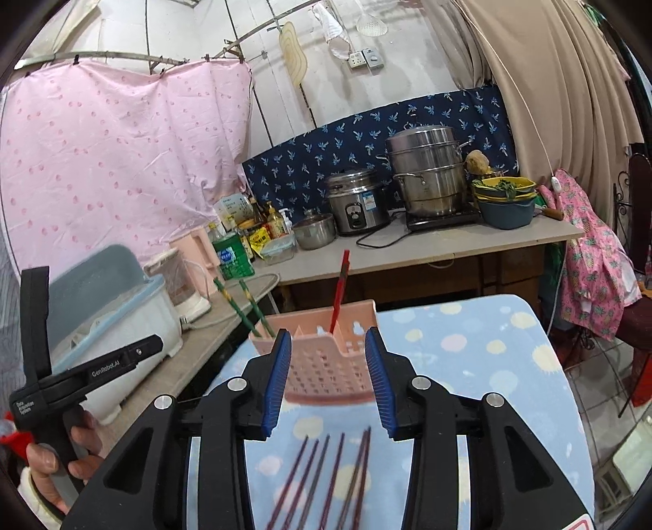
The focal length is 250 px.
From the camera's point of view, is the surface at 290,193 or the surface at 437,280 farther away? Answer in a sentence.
Of the two, the surface at 437,280 and the surface at 290,193, the farther is the surface at 290,193.
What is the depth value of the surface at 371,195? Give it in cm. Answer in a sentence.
The surface at 371,195 has a depth from the camera of 97.1cm.
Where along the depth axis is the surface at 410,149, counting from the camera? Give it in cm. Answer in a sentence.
In camera coordinates, the surface at 410,149 has a depth of 75.3cm.
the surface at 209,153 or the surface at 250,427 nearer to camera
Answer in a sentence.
The surface at 209,153 and the surface at 250,427 differ in depth, and the closer of them is the surface at 250,427.
